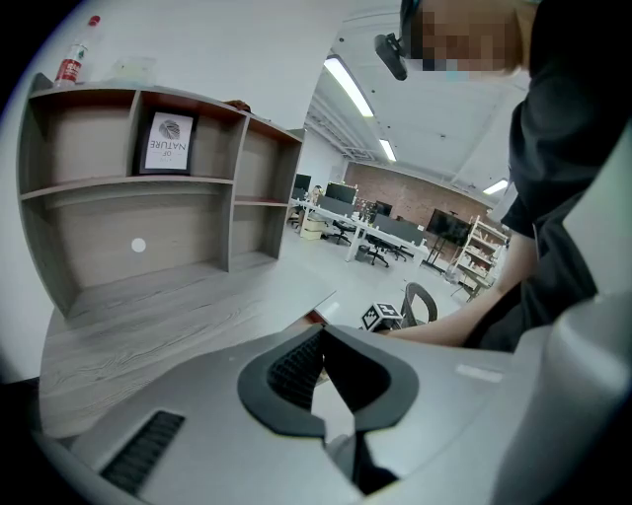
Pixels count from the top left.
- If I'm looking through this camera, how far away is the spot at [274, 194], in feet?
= 2.2
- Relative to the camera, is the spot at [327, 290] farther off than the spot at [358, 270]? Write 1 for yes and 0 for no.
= 0
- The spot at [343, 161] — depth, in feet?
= 16.5
